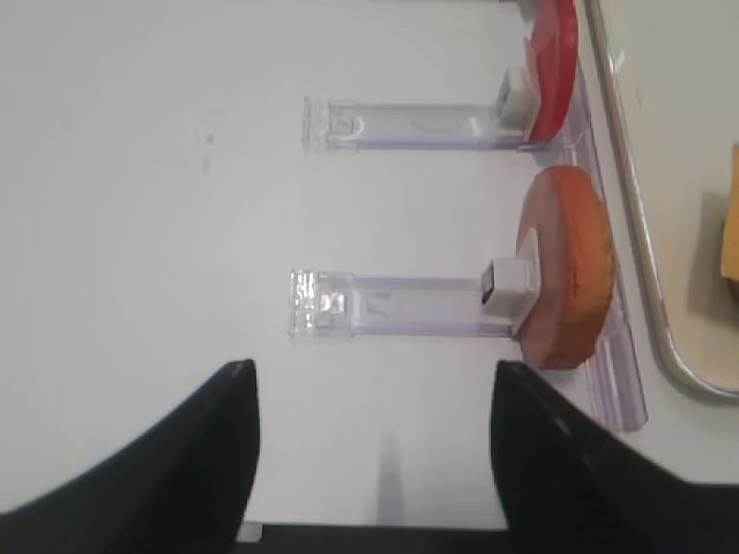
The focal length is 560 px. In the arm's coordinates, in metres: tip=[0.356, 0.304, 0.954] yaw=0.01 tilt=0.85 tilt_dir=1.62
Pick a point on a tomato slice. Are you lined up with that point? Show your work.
Tomato slice: at (554, 59)
Going straight down, the gripper lands at: (384, 474)
Offset right in the image: about 0.098 m
Offset up in the image: about 0.207 m
Image right, in the arm's axes = (cos(yaw), sin(yaw)) = (cos(0.01), sin(0.01)) = (1.000, 0.010)
Image up, in the arm's axes = (-sin(yaw), cos(yaw)) = (-0.010, 1.000)
Move = offset right * image right + offset up * image up = 0.098 * (1.000, 0.010) + 0.207 * (-0.010, 1.000) = (0.096, 0.208) m
Target = tip + move = (0.356, 0.304) + (0.096, 0.208) = (0.452, 0.512) m
Distance to move = sqrt(0.096^2 + 0.208^2) = 0.229 m
Lined up (within 0.02 m)? 0.229 >= 0.02, so no
